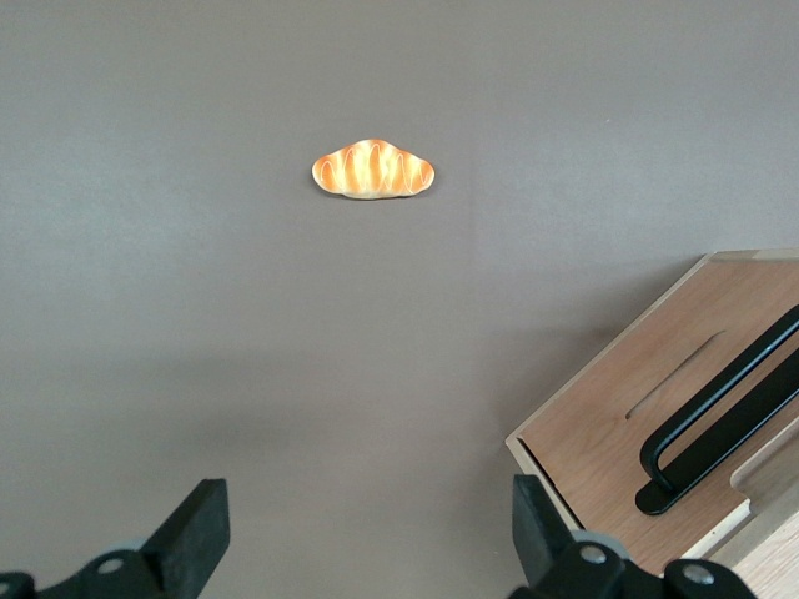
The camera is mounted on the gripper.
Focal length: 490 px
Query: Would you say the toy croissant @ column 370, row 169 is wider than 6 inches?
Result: no
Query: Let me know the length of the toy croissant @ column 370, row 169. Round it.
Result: about 5 inches
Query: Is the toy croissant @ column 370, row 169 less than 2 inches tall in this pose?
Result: yes
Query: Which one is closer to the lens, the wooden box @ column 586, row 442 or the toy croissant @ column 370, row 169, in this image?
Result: the wooden box
